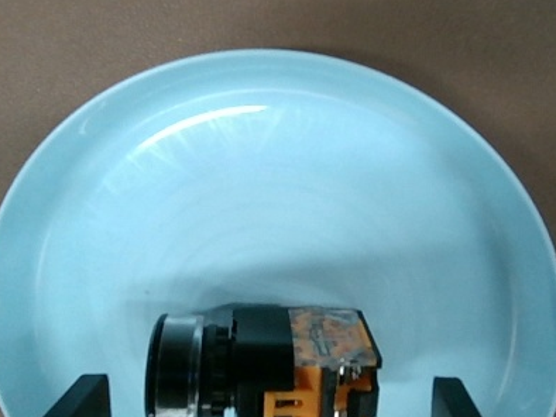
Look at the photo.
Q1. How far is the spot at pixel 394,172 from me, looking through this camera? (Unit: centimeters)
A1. 17 cm.

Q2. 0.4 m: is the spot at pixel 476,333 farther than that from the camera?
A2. No.

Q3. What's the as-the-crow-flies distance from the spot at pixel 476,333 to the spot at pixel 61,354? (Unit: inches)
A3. 6 in.

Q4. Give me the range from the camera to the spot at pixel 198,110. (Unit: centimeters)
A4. 17 cm.

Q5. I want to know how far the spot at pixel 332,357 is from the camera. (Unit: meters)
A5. 0.16 m.

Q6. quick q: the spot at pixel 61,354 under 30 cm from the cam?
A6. Yes.

